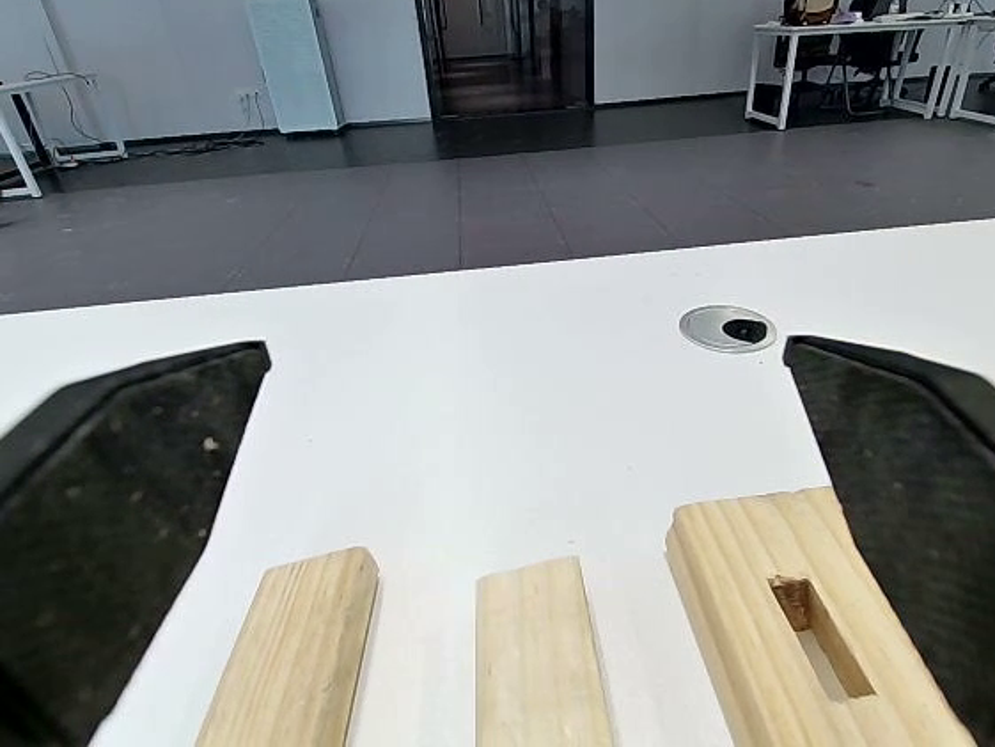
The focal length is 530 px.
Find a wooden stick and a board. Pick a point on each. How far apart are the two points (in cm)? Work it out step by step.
Wooden stick: pixel (286, 692), depth ≈ 15.5 cm
Board: pixel (813, 662), depth ≈ 16.5 cm
Offset in the image plane ≈ 15.7 cm
Depth offset = 16.5 - 15.5 = 1.0 cm
Distance = sqrt(offset in the image plane^2 + depth offset^2) = sqrt(15.7^2 + 1.0^2) = 15.7 cm
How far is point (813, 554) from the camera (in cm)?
18.5
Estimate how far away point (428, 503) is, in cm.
24.9
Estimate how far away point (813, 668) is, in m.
0.163
